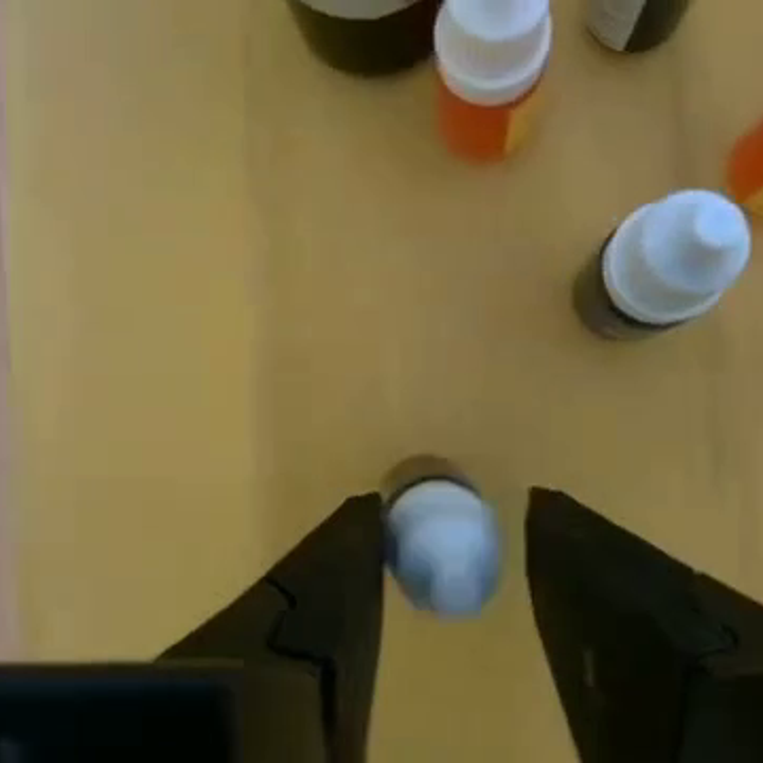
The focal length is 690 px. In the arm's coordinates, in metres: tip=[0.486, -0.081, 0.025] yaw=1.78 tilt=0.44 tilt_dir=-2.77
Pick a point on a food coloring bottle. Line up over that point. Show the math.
Food coloring bottle: at (439, 543)
Spot straight below the gripper: (448, 507)
Offset right in the image ≈ -0.002 m
Offset up in the image ≈ -0.005 m
Image right, in the arm's axes = (cos(yaw), sin(yaw)) = (cos(1.78), sin(1.78)) = (-0.208, 0.978)
Image up, in the arm's axes = (-sin(yaw), cos(yaw)) = (-0.978, -0.208)
Move = offset right × image right + offset up × image up = -0.002 × (-0.208, 0.978) + (-0.005) × (-0.978, -0.208) = (0.005, -0.001) m
Target = tip + move = (0.486, -0.081) + (0.005, -0.001) = (0.491, -0.082) m
Distance to move = √(0.005² + (-0.001)²) = 0.005 m
Already lined up (within 0.02 m)? 0.005 < 0.02, so yes
